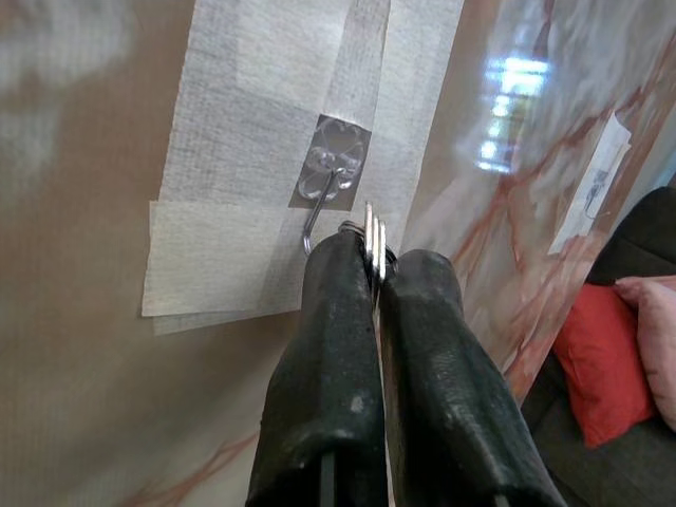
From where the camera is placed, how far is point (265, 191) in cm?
11.6

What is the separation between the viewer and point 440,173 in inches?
7.02

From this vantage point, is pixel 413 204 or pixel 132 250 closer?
pixel 132 250

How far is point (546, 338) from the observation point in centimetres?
47.7

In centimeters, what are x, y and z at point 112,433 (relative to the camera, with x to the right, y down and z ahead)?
(-6.1, 5.1, 11.7)

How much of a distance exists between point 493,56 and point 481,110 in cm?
2.1

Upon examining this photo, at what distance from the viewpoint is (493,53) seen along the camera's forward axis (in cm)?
16.6

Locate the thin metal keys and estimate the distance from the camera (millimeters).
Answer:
[373, 238], 109 millimeters

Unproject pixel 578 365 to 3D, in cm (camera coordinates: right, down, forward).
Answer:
(51.2, 25.0, 90.7)

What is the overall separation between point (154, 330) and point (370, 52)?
9.6cm

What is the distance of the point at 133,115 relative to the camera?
8.8cm

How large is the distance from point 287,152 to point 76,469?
0.333ft

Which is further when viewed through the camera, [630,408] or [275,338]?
[630,408]

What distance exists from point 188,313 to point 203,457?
0.065 metres

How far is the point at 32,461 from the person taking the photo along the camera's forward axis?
0.105 metres

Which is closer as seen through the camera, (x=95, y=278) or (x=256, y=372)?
(x=95, y=278)

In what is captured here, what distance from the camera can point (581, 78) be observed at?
0.804ft

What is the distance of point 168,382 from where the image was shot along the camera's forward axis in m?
0.122
